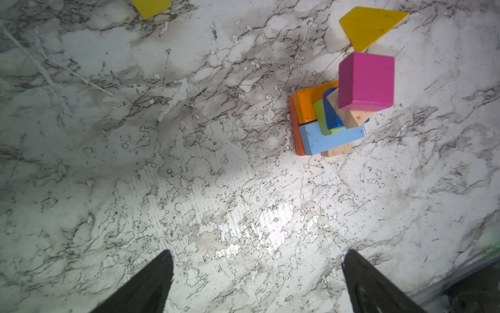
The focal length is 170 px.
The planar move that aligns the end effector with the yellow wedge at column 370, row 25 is 11.6 centimetres right and 12.2 centimetres up.
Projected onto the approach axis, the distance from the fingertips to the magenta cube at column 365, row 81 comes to 5.5 centimetres.
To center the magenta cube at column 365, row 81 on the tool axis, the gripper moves 6.9 centimetres right and 8.0 centimetres up.
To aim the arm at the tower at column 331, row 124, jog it 6.4 centimetres right and 4.7 centimetres up.
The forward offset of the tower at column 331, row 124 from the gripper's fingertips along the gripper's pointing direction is 8.0 centimetres.
